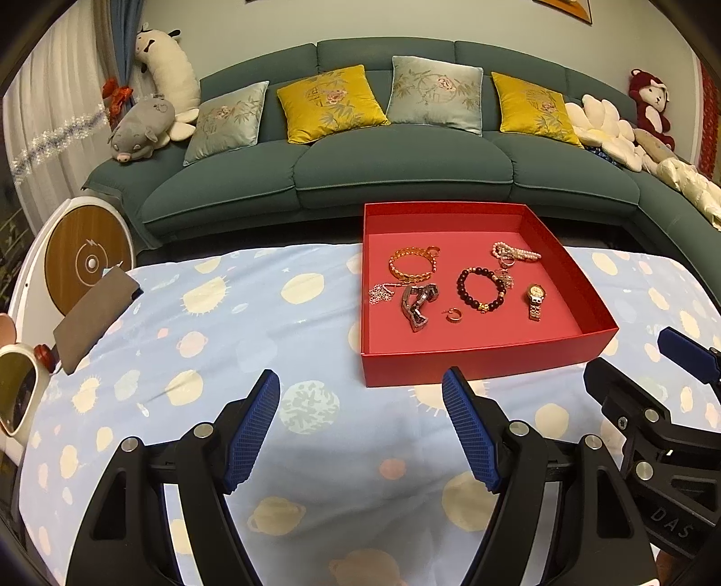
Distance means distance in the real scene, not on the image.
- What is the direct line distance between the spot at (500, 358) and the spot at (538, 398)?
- 2.4 inches
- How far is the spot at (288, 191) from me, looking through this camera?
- 32.2 inches
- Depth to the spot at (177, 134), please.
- 38.2 inches
